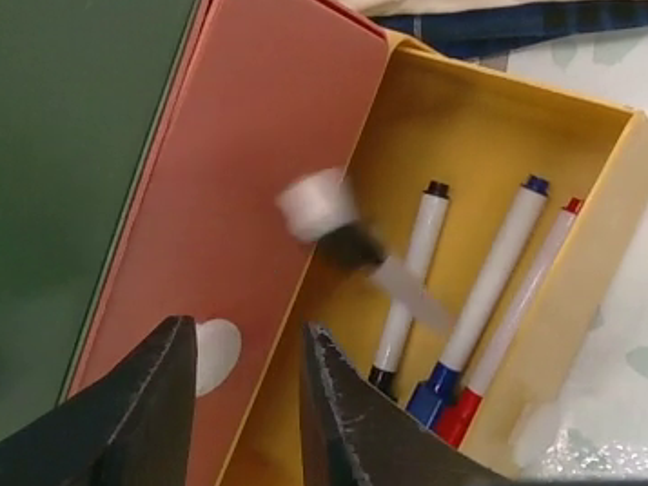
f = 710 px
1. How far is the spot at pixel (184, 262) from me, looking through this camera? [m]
About 0.163 meters from the camera.
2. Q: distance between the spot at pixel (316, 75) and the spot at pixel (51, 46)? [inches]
~2.9 inches
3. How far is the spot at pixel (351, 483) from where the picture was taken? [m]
Its depth is about 0.070 meters.
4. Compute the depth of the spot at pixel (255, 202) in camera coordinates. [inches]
Depth: 6.8 inches.
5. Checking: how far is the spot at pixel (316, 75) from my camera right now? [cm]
Maybe 17.2 centimeters.
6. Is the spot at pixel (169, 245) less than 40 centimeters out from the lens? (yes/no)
Yes
